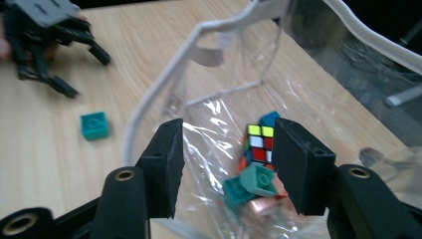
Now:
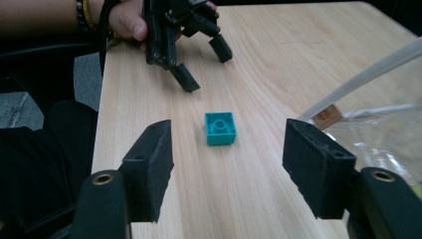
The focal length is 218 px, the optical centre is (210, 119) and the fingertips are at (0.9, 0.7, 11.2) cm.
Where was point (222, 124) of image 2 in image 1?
[96, 122]
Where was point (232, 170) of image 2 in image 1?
[108, 158]
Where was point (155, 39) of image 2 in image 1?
[21, 58]
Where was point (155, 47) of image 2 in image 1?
[22, 65]
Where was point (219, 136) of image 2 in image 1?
[93, 133]
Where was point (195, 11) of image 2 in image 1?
[62, 25]
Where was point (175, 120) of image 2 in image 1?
[59, 125]
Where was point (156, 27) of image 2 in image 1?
[19, 47]
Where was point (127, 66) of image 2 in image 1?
[8, 80]
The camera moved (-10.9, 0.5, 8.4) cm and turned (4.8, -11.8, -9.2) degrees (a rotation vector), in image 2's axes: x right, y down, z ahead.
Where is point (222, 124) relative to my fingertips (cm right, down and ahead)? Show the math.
In image 1: (96, 122)
Lens distortion: small
Corrected for the turn = (96, 122) rotated by (-4.8, 11.8, 9.2) degrees = (148, 126)
Disparity in x = 148 − 222 = -74 px
Pixels from centre = 148 − 210 = -62 px
Depth = (focal length × move right − pixels from centre × move ahead) ÷ disparity = (218 × (-10.9) − (-62) × 8.4) ÷ (-74) = (-2376.2 − (-520.8)) ÷ (-74) = -1855.4 ÷ (-74) = 25.1 cm
Right of the camera = (x − centre x) × depth ÷ focal length = (222 − 210) × 25.1 ÷ 218 = 1.4 cm
Down from the camera = (y − centre y) × depth ÷ focal length = (124 − 119) × 25.1 ÷ 218 = 0.6 cm
From the fingertips = (right, down, depth) − fingertips = (1.4, 0.6, 25.1) − (0.9, 0.7, 11.2) = (0.5, -0.1, 13.9) cm
Between the fingers? no
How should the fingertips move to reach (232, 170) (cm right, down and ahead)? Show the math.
In image 1: (108, 158)
Lens distortion: small
Corrected for the turn = (108, 158) rotated by (-4.8, 11.8, 9.2) degrees = (151, 161)
Disparity in x = 151 − 232 = -81 px
Pixels from centre = 151 − 210 = -59 px
Depth = (focal length × move right − pixels from centre × move ahead) ÷ disparity = (218 × (-10.9) − (-59) × 8.4) ÷ (-81) = (-2376.2 − (-495.6)) ÷ (-81) = -1880.6 ÷ (-81) = 23.2 cm
Right of the camera = (x − centre x) × depth ÷ focal length = (232 − 210) × 23.2 ÷ 218 = 2.3 cm
Down from the camera = (y − centre y) × depth ÷ focal length = (170 − 119) × 23.2 ÷ 218 = 5.4 cm
From the fingertips = (right, down, depth) − fingertips = (2.3, 5.4, 23.2) − (0.9, 0.7, 11.2) = (1.4, 4.7, 12.0) cm
Between the fingers? no
